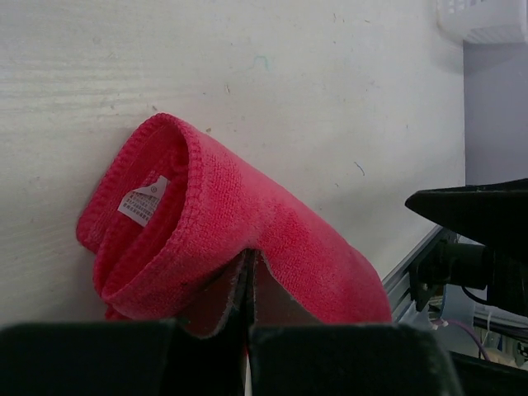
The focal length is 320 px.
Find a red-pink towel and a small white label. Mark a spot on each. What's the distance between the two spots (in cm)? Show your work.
Red-pink towel: pixel (219, 209), depth: about 11.8 cm
Small white label: pixel (138, 205), depth: about 13.6 cm
Gap in the image plane: about 3.7 cm
Depth gap = 13.6 - 11.8 = 1.8 cm
Distance = sqrt(gap in the image plane^2 + depth gap^2) = sqrt(3.7^2 + 1.8^2) = 4.1 cm
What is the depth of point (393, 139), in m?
0.37
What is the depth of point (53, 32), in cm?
12.3
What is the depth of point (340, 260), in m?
0.17
